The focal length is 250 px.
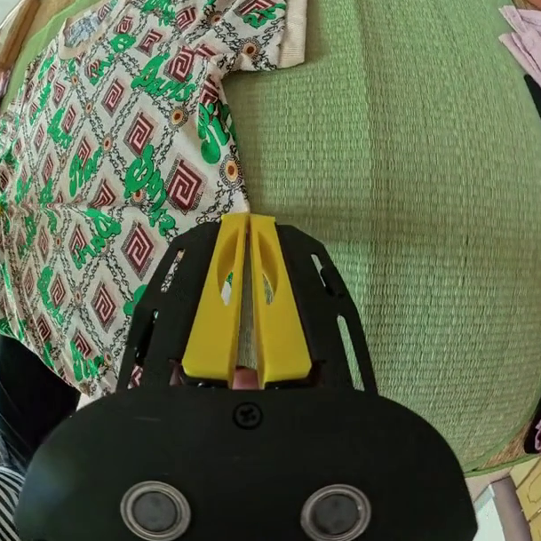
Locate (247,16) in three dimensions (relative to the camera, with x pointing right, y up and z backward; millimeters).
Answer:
(-18, 252, -164)

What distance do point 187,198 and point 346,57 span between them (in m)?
0.201

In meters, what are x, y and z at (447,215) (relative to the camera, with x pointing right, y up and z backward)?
(0.146, 0.038, -0.172)

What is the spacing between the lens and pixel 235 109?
0.649ft

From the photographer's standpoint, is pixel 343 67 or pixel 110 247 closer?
pixel 343 67

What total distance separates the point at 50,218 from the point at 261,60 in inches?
14.82

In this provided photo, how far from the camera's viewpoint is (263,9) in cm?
15.9

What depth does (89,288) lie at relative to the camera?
27.1cm

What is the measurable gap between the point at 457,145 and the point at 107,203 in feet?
1.200

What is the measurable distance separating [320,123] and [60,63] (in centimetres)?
50.6

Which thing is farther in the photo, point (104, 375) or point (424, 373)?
point (104, 375)

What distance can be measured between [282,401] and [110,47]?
45.3 centimetres

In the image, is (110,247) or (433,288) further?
(110,247)

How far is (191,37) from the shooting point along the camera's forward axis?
7.35 inches

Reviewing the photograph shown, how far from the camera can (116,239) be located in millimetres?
248

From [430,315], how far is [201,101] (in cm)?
28.0

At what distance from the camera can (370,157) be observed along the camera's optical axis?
17.9cm

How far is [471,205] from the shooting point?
16.5cm

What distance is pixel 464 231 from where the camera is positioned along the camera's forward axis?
6.71 inches

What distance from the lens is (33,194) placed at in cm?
29.9

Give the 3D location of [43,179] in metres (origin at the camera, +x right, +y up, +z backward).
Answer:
(-0.382, 0.135, -0.287)
